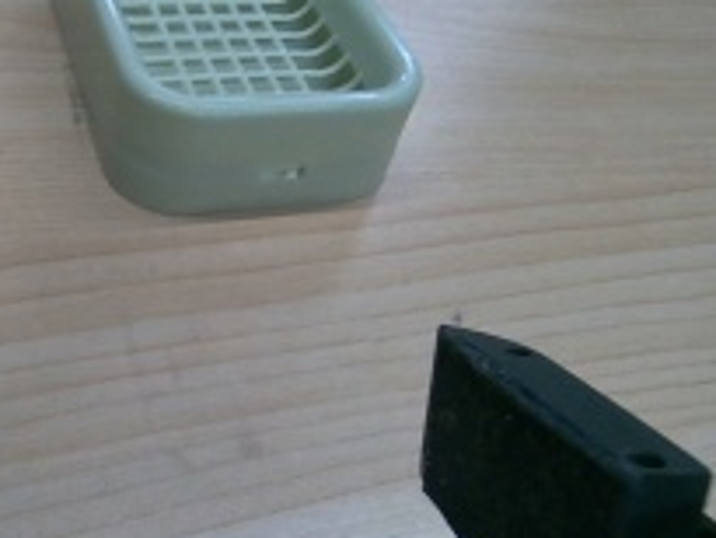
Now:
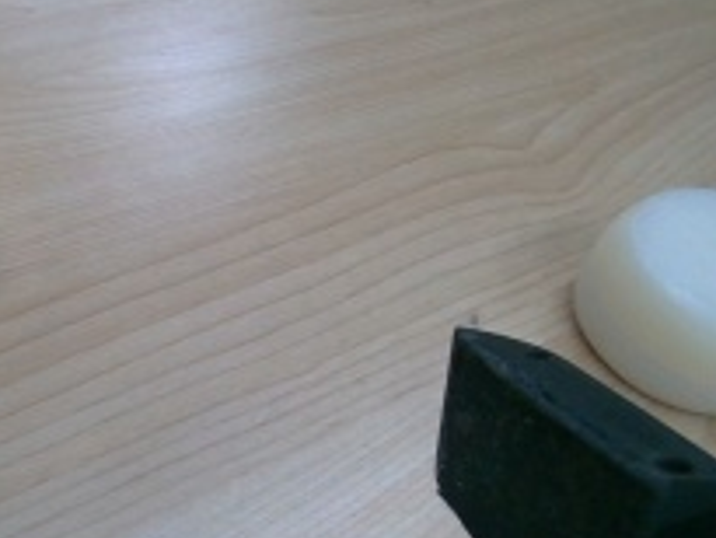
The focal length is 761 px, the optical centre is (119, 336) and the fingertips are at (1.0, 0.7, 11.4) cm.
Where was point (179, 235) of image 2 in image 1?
[599, 182]
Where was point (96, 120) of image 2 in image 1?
[501, 57]
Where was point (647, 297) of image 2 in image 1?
out of view
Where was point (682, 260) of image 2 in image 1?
out of view
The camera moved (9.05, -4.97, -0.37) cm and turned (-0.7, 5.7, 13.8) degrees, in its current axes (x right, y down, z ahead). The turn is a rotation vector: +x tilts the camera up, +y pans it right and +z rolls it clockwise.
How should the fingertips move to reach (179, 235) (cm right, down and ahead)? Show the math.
Same point in image 1: (599, 182)
Lens distortion: small
Without the rotation = (599, 182) rotated by (0.7, -5.7, -13.8) degrees = (453, 85)
Shift in x = 453 - 179 = 274 px
Pixels from centre = 453 - 119 = 334 px
Depth = (focal length * move right - pixels from centre * move ahead) / shift = (761 * 9.05 - 334 * (-0.37)) / 274 = (6887.05 - (-123.58)) / 274 = 7010.63 / 274 = 25.6 cm
Right of the camera = (x - centre x) * depth / focal length = (179 - 119) * 25.6 / 761 = 2.0 cm
Down from the camera = (y - centre y) * depth / focal length = (235 - 336) * 25.6 / 761 = -3.4 cm
Offset = (right, down, depth) - fingertips = (2.0, -3.4, 25.6) - (1.0, 0.7, 11.4) = (1.0, -4.1, 14.2) cm
Between the fingers? no
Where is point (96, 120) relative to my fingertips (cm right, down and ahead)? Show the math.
Same point in image 1: (501, 57)
Lens distortion: small
Without the rotation = (501, 57) rotated by (0.7, -5.7, -13.8) degrees = (338, -14)
Shift in x = 338 - 96 = 242 px
Pixels from centre = 338 - 119 = 219 px
Depth = (focal length * move right - pixels from centre * move ahead) / shift = (761 * 9.05 - 219 * (-0.37)) / 242 = (6887.05 - (-81.03)) / 242 = 6968.08 / 242 = 28.8 cm
Right of the camera = (x - centre x) * depth / focal length = (96 - 119) * 28.8 / 761 = -0.9 cm
Down from the camera = (y - centre y) * depth / focal length = (120 - 336) * 28.8 / 761 = -8.2 cm
Offset = (right, down, depth) - fingertips = (-0.9, -8.2, 28.8) - (1.0, 0.7, 11.4) = (-1.9, -8.9, 17.4) cm
Between the fingers? no
